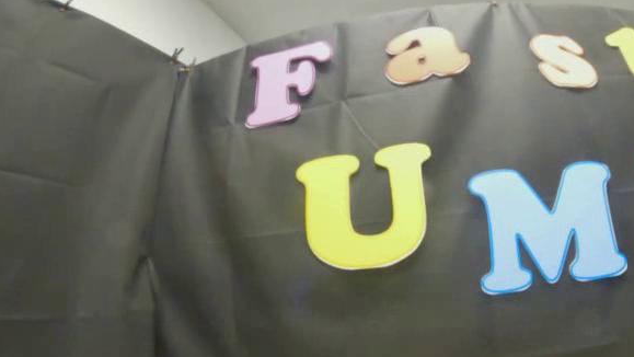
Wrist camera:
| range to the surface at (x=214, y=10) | 2.52 m |
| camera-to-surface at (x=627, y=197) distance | 0.63 m |
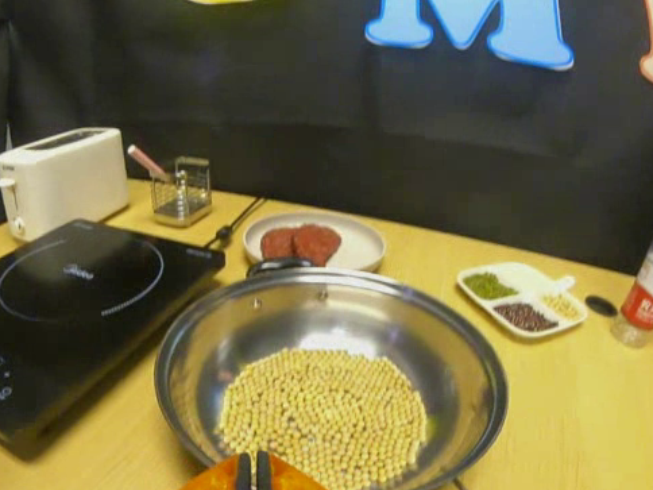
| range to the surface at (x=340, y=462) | 0.28 m |
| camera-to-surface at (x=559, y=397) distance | 0.38 m |
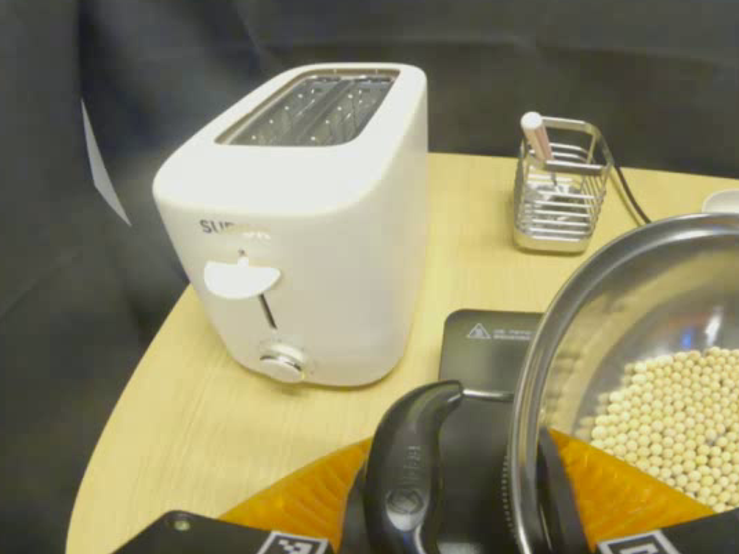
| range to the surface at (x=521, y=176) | 0.38 m |
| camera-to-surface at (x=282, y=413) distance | 0.30 m |
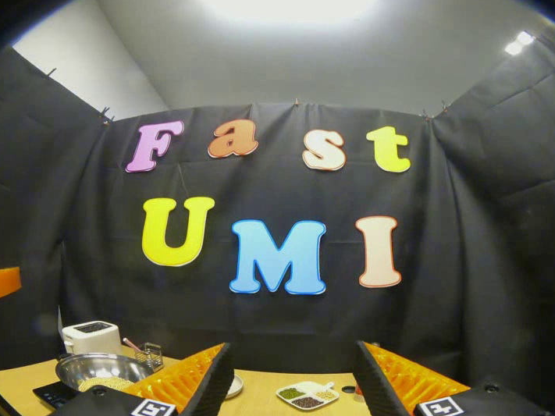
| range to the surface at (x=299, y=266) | 0.89 m |
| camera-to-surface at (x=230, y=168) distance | 1.07 m |
